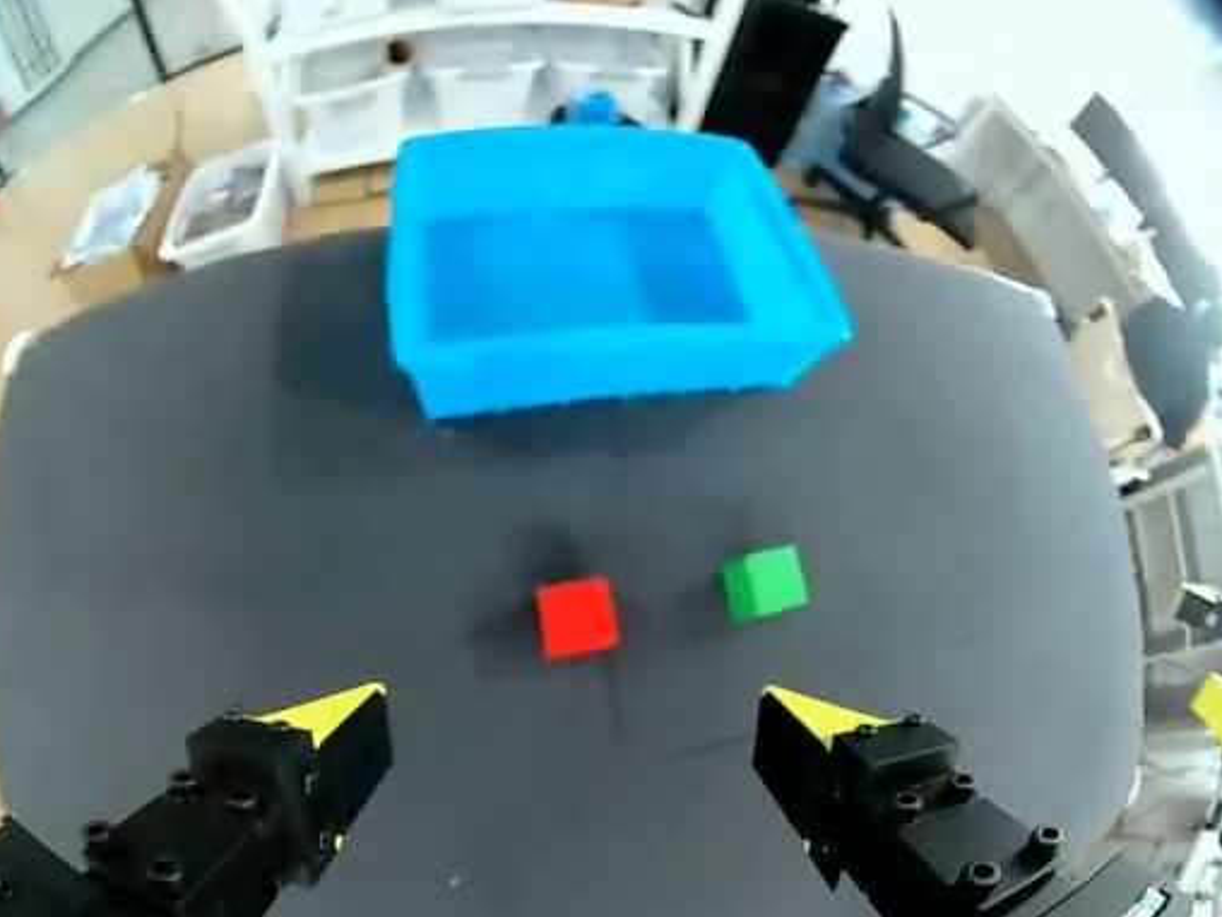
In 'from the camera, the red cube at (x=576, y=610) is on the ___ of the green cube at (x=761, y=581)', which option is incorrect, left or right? Right
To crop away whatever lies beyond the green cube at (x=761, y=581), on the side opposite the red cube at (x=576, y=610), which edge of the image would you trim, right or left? Right
